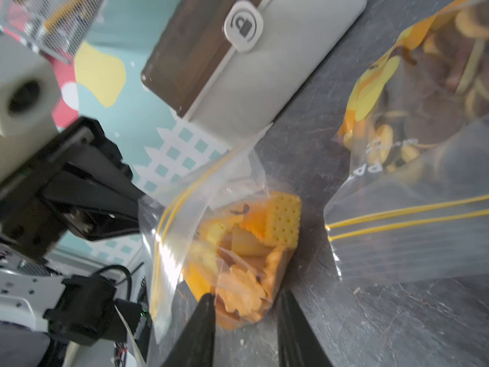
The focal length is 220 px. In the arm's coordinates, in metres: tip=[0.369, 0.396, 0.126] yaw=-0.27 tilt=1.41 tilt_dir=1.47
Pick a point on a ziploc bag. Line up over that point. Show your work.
Ziploc bag: pixel (434, 141)
Spot straight below the gripper: (362, 363)
Error right in the image: about 0.101 m
Error up in the image: about 0.063 m
Image right, in the arm's axes = (cos(yaw), sin(yaw)) = (cos(-0.27), sin(-0.27)) = (0.964, -0.267)
Image up, in the arm's axes = (-sin(yaw), cos(yaw)) = (0.267, 0.964)
Move = error right * image right + error up * image up = 0.101 * (0.964, -0.267) + 0.063 * (0.267, 0.964) = (0.114, 0.034) m
New position = tip + move = (0.369, 0.396) + (0.114, 0.034) = (0.483, 0.430) m
Distance to move = sqrt(0.114^2 + 0.034^2) = 0.119 m
Already lined up (within 0.02 m)? 0.119 >= 0.02, so no
